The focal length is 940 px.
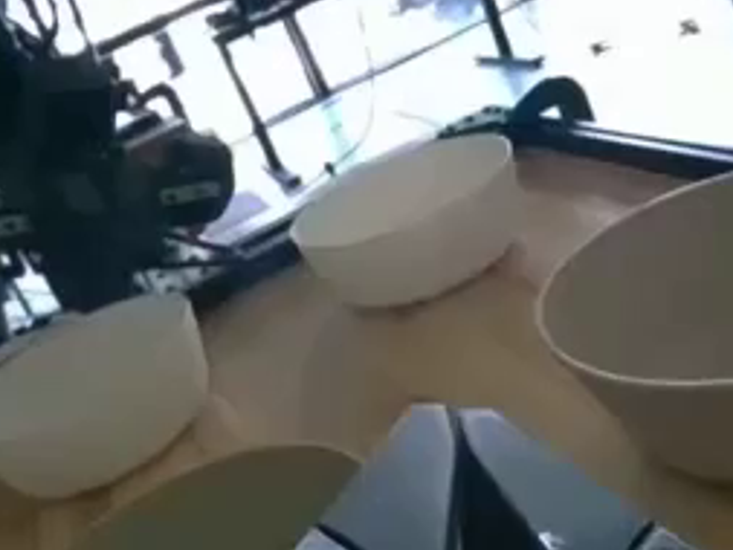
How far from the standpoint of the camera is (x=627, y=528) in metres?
0.075

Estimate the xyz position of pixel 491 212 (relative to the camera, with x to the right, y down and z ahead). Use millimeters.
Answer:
(78, -39, 589)

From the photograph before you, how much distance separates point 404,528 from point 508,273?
534 millimetres

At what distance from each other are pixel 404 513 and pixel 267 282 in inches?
27.31

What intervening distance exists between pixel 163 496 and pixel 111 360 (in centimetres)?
27.0

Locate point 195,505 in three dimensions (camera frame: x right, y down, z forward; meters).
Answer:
(-0.071, 0.097, 0.395)

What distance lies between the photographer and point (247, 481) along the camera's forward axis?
391 millimetres

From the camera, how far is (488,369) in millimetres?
501

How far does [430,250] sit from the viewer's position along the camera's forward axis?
582mm

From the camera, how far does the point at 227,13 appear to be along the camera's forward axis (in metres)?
4.608

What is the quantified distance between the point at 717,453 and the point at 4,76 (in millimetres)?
452

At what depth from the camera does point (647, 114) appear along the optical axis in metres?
3.600

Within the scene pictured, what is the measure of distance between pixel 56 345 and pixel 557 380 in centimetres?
36.0

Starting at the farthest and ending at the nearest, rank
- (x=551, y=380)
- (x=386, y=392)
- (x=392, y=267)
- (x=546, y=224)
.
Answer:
(x=546, y=224), (x=392, y=267), (x=386, y=392), (x=551, y=380)

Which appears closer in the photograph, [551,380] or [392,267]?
[551,380]

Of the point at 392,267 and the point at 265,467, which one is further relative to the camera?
the point at 392,267

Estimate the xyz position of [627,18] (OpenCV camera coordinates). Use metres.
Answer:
(1.297, -1.273, 4.665)

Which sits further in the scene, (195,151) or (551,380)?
(195,151)

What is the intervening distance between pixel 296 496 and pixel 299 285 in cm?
35.5

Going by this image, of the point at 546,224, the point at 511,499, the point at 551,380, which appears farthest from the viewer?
the point at 546,224

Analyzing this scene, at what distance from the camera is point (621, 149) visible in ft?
2.257

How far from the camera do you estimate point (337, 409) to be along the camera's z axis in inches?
20.68

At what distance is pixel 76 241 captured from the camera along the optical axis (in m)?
0.560
